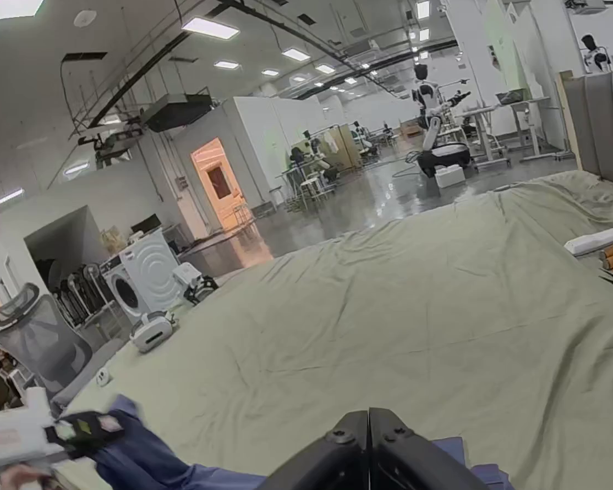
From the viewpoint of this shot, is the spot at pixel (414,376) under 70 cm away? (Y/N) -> Y.
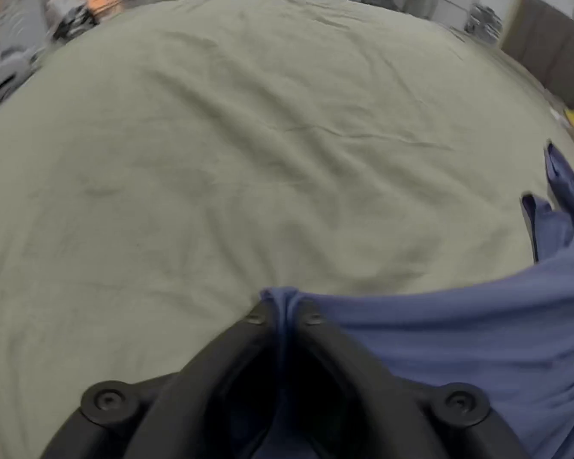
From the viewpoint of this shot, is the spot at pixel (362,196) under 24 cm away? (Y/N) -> Y.
